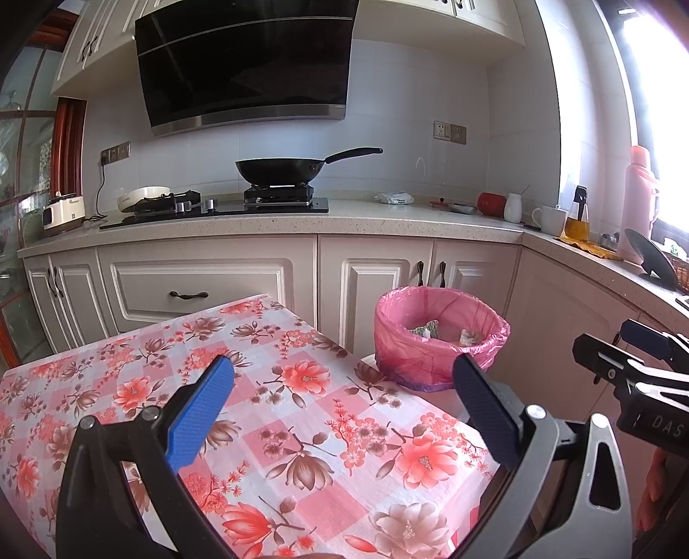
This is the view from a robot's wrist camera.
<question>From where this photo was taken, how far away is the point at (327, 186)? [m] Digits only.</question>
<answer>1.119</answer>
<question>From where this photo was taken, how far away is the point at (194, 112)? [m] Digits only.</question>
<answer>0.825</answer>
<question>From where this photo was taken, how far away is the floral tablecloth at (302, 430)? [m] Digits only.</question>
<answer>0.293</answer>
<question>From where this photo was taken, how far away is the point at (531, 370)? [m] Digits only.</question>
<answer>0.603</answer>
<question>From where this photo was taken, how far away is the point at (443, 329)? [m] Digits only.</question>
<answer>0.563</answer>
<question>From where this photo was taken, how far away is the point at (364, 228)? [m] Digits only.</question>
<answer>0.599</answer>
